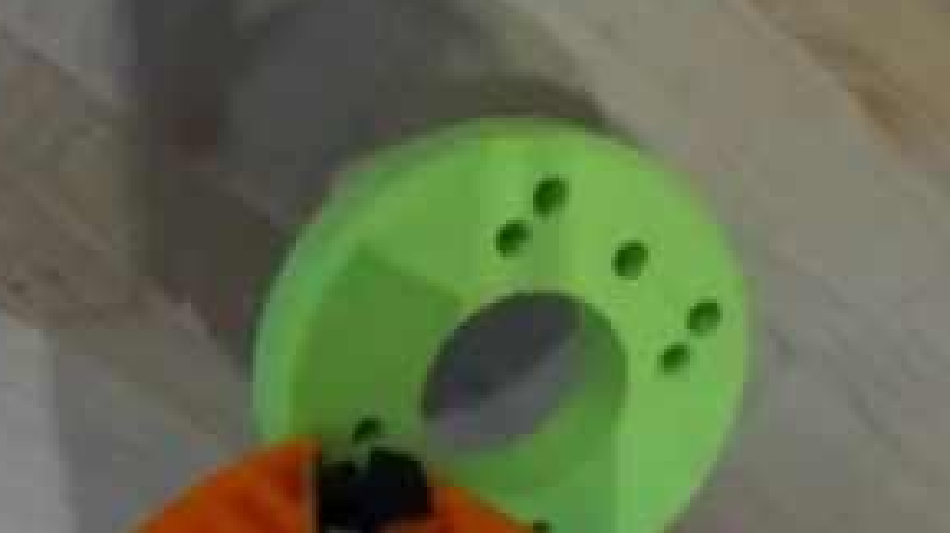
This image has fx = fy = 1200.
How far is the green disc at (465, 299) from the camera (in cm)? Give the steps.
True size ≈ 8.2 cm
Opposite edges: (299, 229), (738, 416)
Size in the image = √((738 − 299)² + (416 − 229)²) = 477 px
Depth = focal length × true size ÷ size in the image = 1200 × 8.2 ÷ 477 = 20.6 cm
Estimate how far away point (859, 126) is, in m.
0.25
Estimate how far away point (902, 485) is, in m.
0.30
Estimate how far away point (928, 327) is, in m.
0.28
